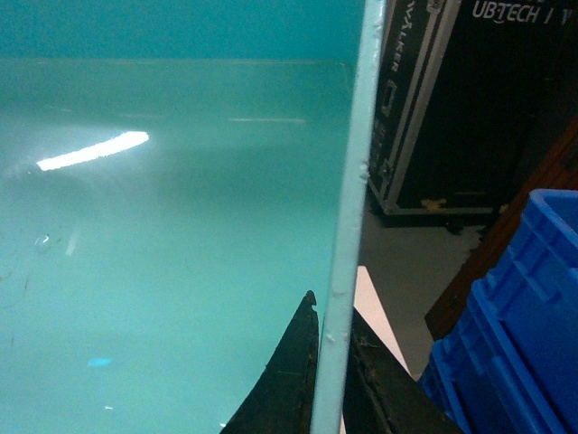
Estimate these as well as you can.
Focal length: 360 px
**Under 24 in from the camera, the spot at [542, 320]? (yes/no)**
Yes

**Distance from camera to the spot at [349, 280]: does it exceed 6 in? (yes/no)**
No

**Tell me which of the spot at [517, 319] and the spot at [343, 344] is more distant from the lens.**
spot at [517, 319]

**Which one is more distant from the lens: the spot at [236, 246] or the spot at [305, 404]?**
spot at [236, 246]

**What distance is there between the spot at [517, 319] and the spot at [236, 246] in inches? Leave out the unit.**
16.7

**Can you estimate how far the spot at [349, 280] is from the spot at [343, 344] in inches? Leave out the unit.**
0.5

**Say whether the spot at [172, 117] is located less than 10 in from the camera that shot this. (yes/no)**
Yes

